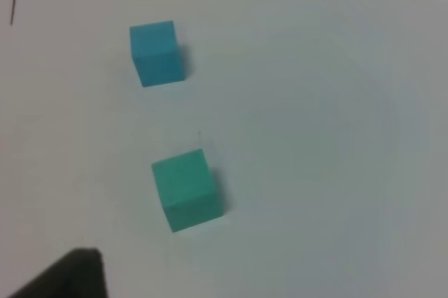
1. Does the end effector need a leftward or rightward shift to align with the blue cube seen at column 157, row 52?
The answer is left.
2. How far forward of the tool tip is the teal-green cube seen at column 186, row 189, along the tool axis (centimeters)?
21.1 centimeters.
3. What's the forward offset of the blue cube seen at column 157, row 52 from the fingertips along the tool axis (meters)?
Roughly 0.330 meters.
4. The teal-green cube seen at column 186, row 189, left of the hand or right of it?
Left, that's it.
